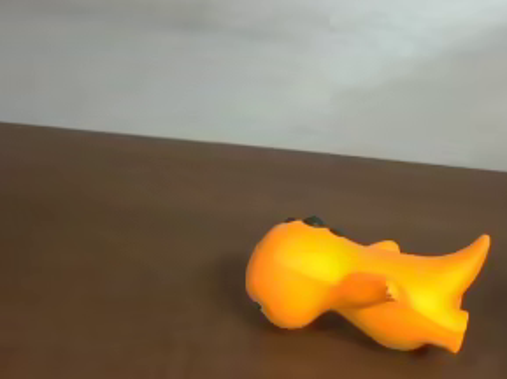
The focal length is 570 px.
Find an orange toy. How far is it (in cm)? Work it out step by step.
Location: (393, 292)
Edge pixels: (248, 271), (463, 294)
Size in the image = sqrt((463 - 248)**2 + (294 - 271)**2) = 216 px
Physical size ~ 12.8 cm
Distance from the camera = focal length * physical size / size in the image = 570 * 12.8 / 216 = 33.8 cm
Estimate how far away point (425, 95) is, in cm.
58.4
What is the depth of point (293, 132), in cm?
61.1
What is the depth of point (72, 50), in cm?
57.4
